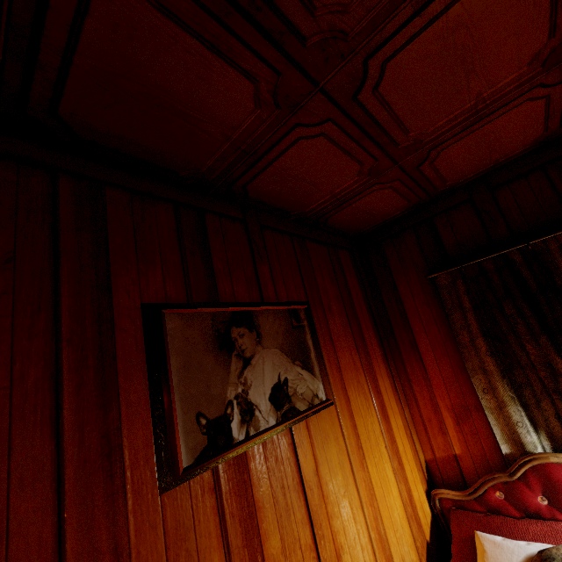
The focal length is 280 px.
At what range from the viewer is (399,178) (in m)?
1.86

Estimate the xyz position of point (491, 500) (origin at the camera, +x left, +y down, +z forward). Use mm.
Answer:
(-1387, 1445, 1854)

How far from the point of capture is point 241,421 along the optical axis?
3.93ft

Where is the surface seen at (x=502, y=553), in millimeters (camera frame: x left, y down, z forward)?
(-1232, 1515, 1562)

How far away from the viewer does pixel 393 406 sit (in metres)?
2.22

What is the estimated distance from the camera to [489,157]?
1866 mm

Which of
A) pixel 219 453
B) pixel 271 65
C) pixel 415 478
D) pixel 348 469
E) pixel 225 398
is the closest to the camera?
pixel 271 65

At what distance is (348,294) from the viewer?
7.59 feet

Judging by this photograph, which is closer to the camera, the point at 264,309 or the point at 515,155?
the point at 264,309

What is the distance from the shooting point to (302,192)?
1.76 m

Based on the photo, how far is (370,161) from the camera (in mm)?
1603

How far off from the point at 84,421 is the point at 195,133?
110 cm

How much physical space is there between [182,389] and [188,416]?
100 millimetres

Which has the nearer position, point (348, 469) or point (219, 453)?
point (219, 453)

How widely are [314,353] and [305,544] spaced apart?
2.85 ft

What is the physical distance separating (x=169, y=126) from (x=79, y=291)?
2.29 ft

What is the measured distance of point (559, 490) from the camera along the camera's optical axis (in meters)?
1.65

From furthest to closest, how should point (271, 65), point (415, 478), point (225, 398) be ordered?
point (415, 478)
point (225, 398)
point (271, 65)

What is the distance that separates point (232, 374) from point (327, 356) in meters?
0.78

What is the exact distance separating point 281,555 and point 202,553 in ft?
1.25

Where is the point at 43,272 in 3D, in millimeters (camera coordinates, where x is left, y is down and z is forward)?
(754, -26, 892)

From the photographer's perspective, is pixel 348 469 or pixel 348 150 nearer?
pixel 348 150

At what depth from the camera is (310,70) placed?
3.31 ft
